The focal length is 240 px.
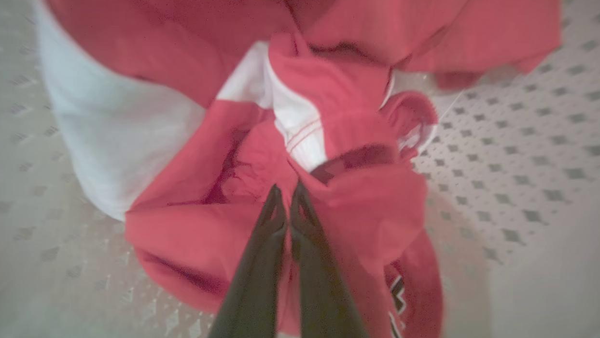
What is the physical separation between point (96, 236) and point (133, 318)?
0.165ft

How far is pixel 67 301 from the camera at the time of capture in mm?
106

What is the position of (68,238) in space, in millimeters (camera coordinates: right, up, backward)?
(-120, -36, -115)

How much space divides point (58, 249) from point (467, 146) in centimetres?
24.1

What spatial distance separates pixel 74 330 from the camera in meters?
0.102

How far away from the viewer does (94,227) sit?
0.430 ft

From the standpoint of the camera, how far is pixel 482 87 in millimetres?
156

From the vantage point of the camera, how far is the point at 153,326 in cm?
12.6

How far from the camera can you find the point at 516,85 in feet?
0.452

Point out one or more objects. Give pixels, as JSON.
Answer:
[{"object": "clothing", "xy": [364, 212]}, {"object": "lettering", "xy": [397, 296]}]

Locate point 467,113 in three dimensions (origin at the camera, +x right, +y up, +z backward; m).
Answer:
(0.116, 0.038, -0.161)

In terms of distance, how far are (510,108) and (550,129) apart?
0.026 meters

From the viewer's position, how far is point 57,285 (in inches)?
4.16

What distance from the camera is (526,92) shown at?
0.434 feet
